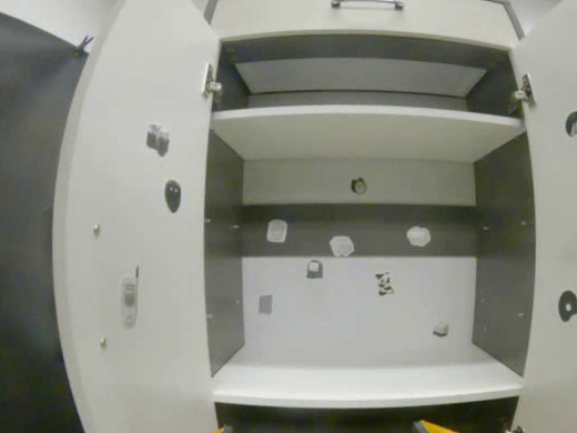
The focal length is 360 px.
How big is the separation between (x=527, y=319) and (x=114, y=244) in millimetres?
526

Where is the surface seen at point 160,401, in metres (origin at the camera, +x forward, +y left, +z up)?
(0.294, 0.136, -0.201)

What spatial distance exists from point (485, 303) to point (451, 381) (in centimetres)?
21.7

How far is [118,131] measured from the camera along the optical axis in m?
0.273

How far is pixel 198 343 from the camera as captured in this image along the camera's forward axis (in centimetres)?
40.8

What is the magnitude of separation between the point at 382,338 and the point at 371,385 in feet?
0.686

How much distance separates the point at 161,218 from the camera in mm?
348

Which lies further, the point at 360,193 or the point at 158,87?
the point at 360,193

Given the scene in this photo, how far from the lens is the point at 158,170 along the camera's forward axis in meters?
0.344

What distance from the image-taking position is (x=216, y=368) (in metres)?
0.493

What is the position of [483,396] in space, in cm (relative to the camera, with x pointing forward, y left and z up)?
(36.8, -26.3, -27.1)

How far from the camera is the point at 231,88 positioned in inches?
22.97

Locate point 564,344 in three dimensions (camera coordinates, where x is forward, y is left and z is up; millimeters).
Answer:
(294, -320, -157)

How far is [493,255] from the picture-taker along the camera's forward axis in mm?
554

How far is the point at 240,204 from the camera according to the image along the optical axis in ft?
2.258

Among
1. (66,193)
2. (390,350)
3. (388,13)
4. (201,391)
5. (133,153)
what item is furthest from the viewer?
(390,350)

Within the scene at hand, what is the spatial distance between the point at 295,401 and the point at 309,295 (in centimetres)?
28.0

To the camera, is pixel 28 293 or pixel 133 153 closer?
pixel 133 153

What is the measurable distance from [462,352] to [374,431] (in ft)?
0.814

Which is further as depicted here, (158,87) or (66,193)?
(158,87)

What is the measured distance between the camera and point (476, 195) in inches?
25.85

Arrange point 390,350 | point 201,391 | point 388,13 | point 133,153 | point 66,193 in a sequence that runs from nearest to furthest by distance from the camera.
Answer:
point 66,193
point 133,153
point 201,391
point 388,13
point 390,350

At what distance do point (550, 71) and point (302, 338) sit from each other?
668 mm
